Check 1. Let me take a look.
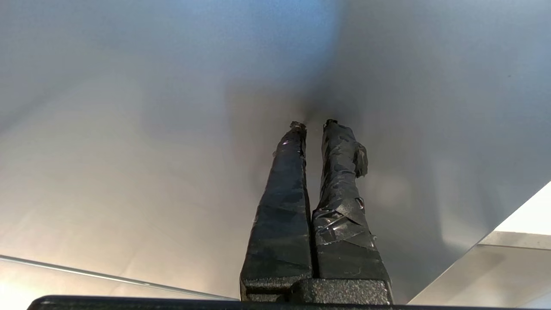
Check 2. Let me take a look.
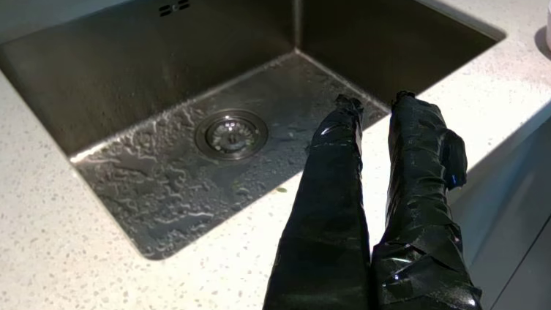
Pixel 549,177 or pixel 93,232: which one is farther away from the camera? pixel 549,177
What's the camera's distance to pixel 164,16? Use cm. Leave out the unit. 70.3
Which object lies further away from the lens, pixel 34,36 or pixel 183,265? pixel 34,36
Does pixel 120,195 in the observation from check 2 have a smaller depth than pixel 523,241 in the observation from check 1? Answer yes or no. No.
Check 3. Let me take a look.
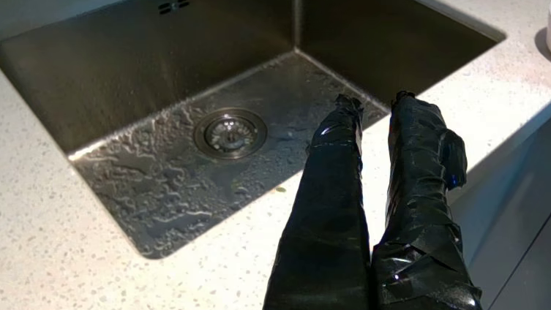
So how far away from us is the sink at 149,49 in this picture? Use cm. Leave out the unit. 71.6
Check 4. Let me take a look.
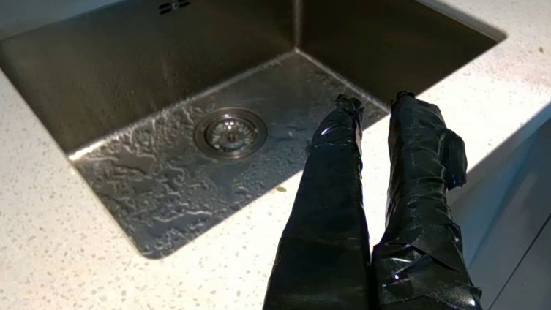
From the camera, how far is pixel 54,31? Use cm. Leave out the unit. 61.3
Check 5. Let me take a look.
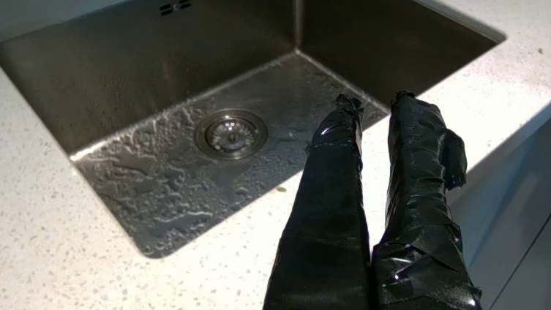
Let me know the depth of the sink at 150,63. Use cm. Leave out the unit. 73.1
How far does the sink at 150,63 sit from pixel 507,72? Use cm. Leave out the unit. 49.9
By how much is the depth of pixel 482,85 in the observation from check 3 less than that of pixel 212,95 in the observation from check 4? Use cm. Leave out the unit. 32.1
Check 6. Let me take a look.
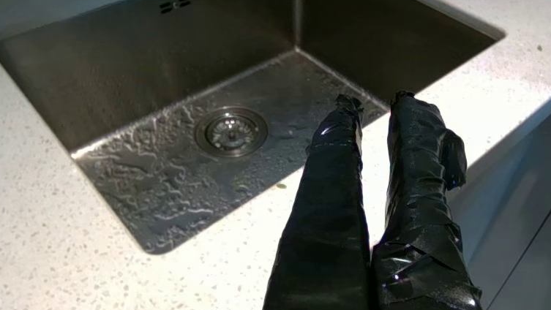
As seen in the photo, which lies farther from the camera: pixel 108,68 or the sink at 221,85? sink at 221,85
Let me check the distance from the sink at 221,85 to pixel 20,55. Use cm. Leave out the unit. 32.2
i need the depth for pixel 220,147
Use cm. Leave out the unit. 74.8
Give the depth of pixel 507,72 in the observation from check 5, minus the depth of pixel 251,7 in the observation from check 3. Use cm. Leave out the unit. -27.6
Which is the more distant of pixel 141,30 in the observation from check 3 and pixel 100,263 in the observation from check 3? pixel 141,30 in the observation from check 3
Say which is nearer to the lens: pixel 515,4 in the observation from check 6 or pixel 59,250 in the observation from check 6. pixel 59,250 in the observation from check 6
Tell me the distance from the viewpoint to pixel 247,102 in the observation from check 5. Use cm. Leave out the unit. 81.7
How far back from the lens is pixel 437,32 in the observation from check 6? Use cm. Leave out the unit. 65.9
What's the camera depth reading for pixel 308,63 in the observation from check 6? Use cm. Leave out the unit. 88.9
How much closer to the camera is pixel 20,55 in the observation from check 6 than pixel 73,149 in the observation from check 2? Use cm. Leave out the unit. 11.6
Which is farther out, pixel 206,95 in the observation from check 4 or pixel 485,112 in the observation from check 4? pixel 206,95 in the observation from check 4
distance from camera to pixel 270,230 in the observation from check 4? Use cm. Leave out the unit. 36.9
